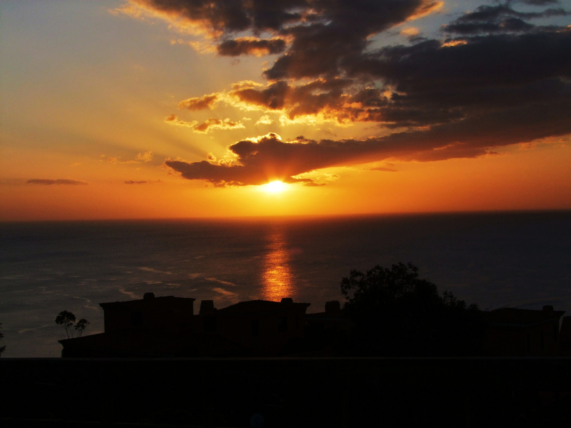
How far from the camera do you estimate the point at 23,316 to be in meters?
78.3

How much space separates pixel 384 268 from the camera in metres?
20.4

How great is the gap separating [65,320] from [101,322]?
64.2 feet

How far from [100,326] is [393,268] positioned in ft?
204

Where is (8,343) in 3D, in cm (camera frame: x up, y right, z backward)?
(-1692, -3615, -6231)

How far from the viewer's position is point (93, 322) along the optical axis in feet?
240

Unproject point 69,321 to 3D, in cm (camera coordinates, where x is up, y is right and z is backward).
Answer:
(-1275, -2561, -5662)

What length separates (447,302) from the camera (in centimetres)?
2058

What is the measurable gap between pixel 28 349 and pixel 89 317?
55.9 ft

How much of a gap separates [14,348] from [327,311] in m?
45.1

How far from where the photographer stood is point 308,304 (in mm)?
33438

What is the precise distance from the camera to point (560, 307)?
78.8 metres

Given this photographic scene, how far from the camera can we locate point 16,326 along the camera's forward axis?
72125mm

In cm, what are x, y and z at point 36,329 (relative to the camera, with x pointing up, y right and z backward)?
(-1697, -3665, -7044)

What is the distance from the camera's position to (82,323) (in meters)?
57.5

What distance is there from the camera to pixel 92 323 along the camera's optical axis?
72.6m
